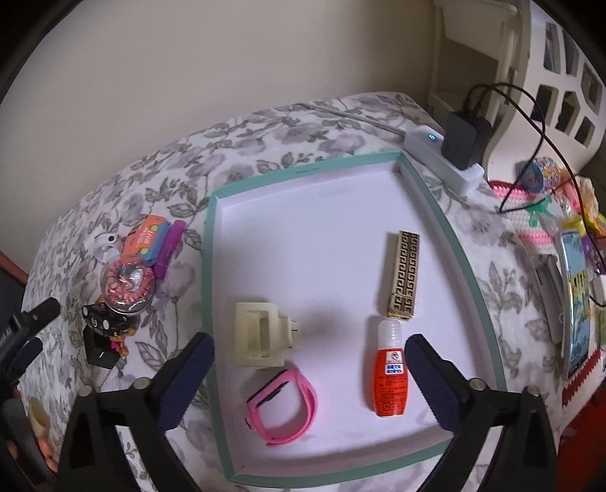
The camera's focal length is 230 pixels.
Operator: Calculate the distance from the gold patterned bar near <403, 276> to the black adapter near <464, 140>. [cm] Return JSON.
Robot: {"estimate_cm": 17.0}
Operator: Camera-wise, the power strip near <428, 148> or the pink wristband near <282, 413>, which is closer? Return JSON.
Robot: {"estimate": "pink wristband"}
Operator: Give me the range from the camera to the black adapter near <464, 140>. [cm] Return JSON.
Robot: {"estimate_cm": 18.2}
Operator: Need to know how much deeper the orange box near <146, 238> is than the gold patterned bar near <403, 276>. [cm] Return JSON.
Robot: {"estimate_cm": 5.9}
Operator: Please determine how far apart the pink wristband near <282, 413> and the power strip near <428, 148> are. [cm] Return JSON.
Robot: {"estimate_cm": 33.1}
